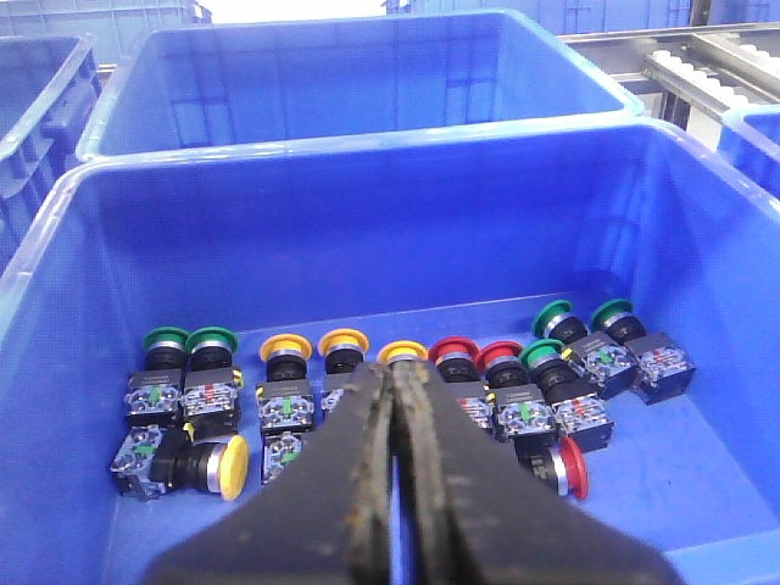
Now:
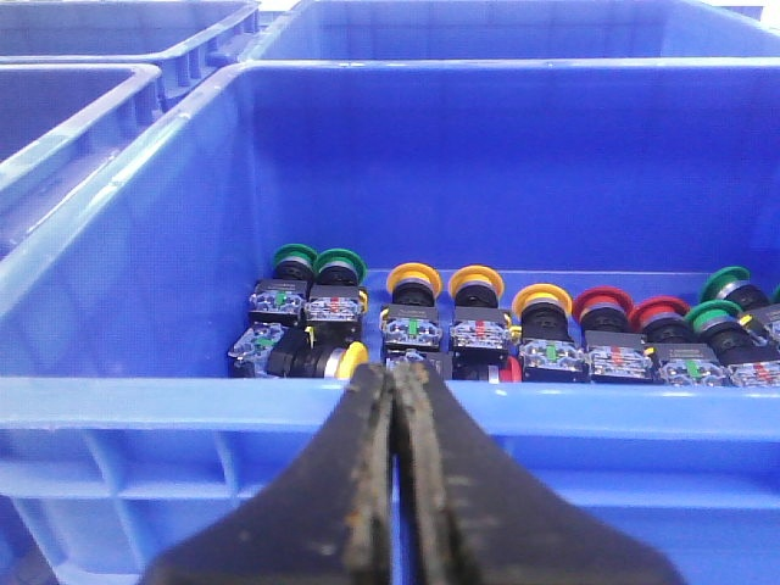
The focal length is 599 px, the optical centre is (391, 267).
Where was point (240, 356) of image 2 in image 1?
[122, 469]
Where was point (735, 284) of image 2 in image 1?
[560, 317]
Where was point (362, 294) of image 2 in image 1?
[237, 373]
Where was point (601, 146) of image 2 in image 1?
[440, 207]
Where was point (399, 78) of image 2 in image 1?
[245, 168]
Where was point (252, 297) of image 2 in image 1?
[127, 397]
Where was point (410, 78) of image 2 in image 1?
[256, 167]
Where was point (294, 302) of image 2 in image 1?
[169, 396]
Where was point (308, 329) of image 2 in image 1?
[187, 427]
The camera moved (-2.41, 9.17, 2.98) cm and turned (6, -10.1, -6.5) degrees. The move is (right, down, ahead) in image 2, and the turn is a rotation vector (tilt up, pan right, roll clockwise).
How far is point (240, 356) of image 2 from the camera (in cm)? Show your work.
Match in image 1: (122, 469)
Lens distortion: small
Corrected for the turn = (122, 469) rotated by (-6, 10.1, 6.5) degrees = (210, 500)
Parallax in y = 500 − 356 = 144 px
Pixels from centre = 500 − 267 = 233 px
Depth = (focal length × move down − pixels from centre × move ahead) / parallax = (599 × 9.17 − 233 × 2.98) / 144 = (5492.83 − 694.34) / 144 = 4798.49 / 144 = 33.3 cm
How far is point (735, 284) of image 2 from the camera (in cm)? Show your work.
Match in image 1: (560, 317)
Lens distortion: small
Corrected for the turn = (560, 317) rotated by (-6, 10.1, 6.5) degrees = (674, 414)
Parallax in y = 414 − 284 = 130 px
Pixels from centre = 414 − 267 = 147 px
Depth = (focal length × move down − pixels from centre × move ahead) / parallax = (599 × 9.17 − 147 × 2.98) / 130 = (5492.83 − 438.06) / 130 = 5054.77 / 130 = 38.9 cm
